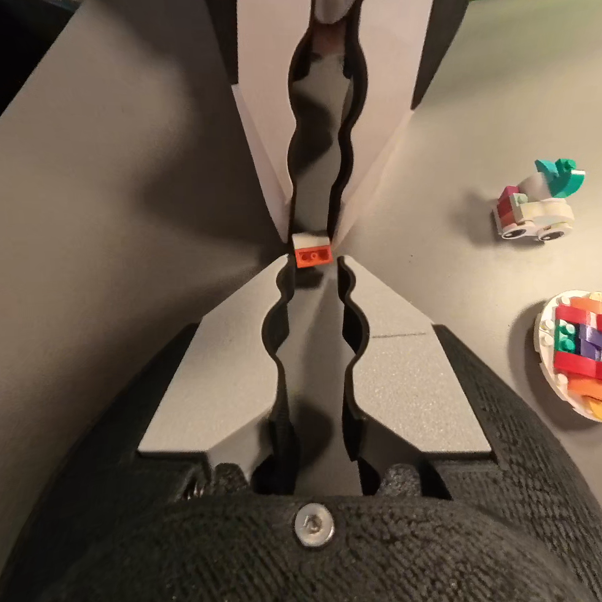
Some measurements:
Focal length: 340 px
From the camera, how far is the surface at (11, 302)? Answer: Estimated at 13.4 cm.
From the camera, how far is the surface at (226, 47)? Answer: Estimated at 11.5 cm.
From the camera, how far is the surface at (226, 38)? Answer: Estimated at 11.4 cm.
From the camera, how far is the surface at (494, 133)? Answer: Estimated at 20.3 cm.
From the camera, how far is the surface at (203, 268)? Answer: Estimated at 15.0 cm.
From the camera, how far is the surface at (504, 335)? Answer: Estimated at 16.5 cm.
